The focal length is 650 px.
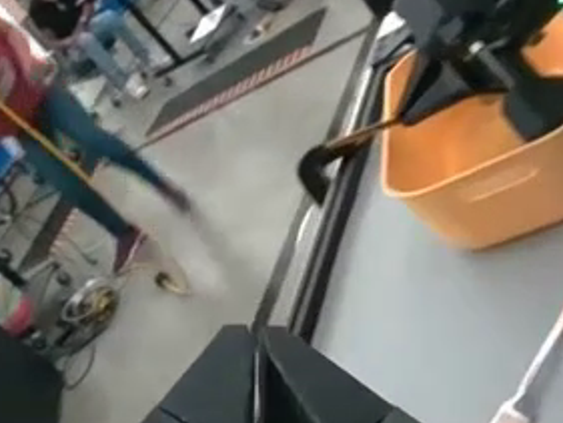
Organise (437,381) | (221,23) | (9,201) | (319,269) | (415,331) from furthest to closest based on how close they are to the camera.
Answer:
1. (221,23)
2. (9,201)
3. (319,269)
4. (415,331)
5. (437,381)

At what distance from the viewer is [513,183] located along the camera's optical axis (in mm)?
429

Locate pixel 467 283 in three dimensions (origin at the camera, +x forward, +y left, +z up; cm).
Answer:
(47.4, -12.8, -5.1)

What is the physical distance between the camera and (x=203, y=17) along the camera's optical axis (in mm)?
5155

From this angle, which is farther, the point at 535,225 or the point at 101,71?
the point at 101,71

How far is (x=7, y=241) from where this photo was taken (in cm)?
444.5

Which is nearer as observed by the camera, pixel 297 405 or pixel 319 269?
pixel 297 405

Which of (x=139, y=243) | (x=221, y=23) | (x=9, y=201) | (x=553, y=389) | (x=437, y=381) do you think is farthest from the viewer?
(x=221, y=23)

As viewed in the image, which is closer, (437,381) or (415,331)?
(437,381)

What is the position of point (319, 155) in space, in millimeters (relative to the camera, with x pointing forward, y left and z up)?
(684, -37, 57)

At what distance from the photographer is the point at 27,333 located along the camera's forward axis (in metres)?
3.041

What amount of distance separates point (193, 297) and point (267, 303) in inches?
17.82

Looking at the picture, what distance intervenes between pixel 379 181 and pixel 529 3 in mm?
250

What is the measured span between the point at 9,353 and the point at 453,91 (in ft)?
8.121

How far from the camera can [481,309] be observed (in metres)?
0.450

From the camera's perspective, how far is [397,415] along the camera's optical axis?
7.3 centimetres

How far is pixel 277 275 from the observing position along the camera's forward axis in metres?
2.292

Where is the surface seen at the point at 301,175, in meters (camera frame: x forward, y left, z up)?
(0.696, -0.019, 0.037)

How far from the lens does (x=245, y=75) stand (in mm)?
4037

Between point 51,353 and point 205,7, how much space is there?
3.190 metres

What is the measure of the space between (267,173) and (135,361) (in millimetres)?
1005

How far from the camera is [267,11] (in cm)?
468.8

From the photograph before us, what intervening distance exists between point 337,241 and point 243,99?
10.602ft
